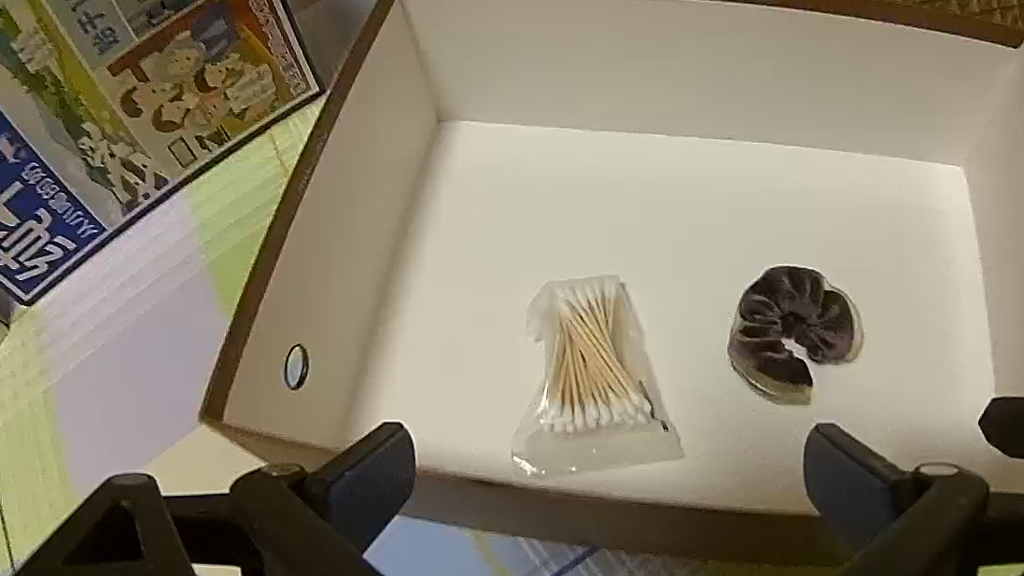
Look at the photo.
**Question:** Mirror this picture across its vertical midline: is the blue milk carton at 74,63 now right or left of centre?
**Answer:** right

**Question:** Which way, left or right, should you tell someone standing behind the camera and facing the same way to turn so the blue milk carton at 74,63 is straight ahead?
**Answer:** left

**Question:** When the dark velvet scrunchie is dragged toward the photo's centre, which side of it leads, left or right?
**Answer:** left

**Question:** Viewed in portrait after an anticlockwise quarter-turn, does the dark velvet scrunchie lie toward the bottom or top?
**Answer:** top

